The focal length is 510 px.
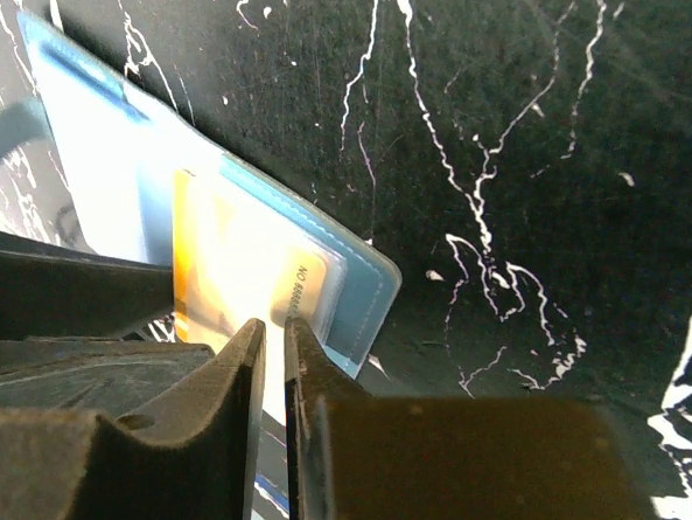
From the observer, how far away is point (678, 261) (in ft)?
0.263

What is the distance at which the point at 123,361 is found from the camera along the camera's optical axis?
14.0 cm

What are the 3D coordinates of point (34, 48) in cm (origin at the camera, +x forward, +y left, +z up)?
(17.8, 11.6, 7.9)

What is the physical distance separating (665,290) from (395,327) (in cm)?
6.3

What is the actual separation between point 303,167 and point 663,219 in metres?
0.073

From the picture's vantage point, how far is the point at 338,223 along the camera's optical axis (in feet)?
0.409

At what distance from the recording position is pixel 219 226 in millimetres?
153

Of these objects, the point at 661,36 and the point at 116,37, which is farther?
the point at 116,37

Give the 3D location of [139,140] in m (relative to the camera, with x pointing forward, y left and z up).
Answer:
(0.163, 0.069, 0.040)

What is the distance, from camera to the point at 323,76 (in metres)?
0.104

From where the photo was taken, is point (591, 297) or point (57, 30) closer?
point (591, 297)

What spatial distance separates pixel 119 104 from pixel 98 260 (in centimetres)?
5.3

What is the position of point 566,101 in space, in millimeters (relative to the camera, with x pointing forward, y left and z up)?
(78, -32, 23)

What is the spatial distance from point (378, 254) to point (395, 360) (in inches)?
1.37

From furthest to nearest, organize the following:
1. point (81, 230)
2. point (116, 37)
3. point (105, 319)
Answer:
point (81, 230), point (105, 319), point (116, 37)

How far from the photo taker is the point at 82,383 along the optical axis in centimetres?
13.4

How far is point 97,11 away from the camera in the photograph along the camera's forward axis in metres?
0.143

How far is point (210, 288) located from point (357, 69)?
102 millimetres

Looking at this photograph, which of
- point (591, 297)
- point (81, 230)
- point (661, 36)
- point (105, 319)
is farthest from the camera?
point (81, 230)

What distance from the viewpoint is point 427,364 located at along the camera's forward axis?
0.432ft

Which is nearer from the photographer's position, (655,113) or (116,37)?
(655,113)

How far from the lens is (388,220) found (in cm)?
11.4

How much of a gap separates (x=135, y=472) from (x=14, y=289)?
14.8cm
